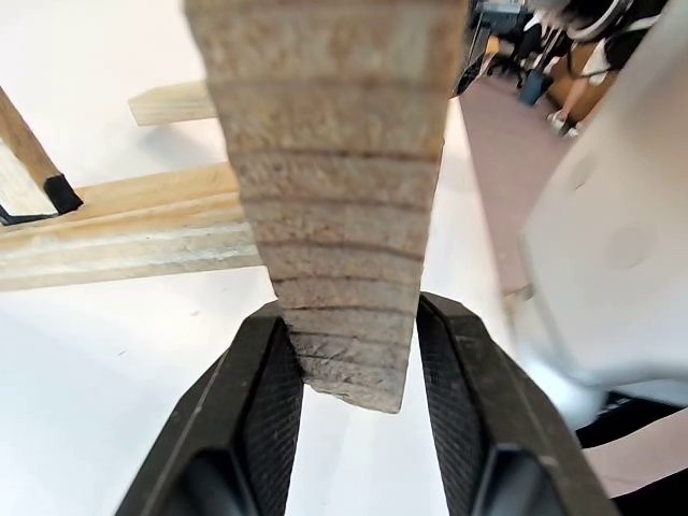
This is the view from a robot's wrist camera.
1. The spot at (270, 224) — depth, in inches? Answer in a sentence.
The distance between the lens and the spot at (270, 224) is 2.4 inches.
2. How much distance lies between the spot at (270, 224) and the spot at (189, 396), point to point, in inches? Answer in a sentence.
The spot at (270, 224) and the spot at (189, 396) sit about 1.4 inches from each other.
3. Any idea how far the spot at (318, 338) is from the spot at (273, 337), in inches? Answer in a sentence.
The distance of the spot at (318, 338) from the spot at (273, 337) is about 0.4 inches.
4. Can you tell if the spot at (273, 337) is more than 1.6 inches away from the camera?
Yes
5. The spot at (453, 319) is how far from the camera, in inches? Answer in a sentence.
The distance from the camera to the spot at (453, 319) is 2.9 inches.
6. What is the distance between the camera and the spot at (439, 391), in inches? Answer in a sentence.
Looking through the camera, the spot at (439, 391) is about 2.8 inches away.
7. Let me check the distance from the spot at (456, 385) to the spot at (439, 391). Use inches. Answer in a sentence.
Measured point to point, the spot at (456, 385) and the spot at (439, 391) are 0.4 inches apart.
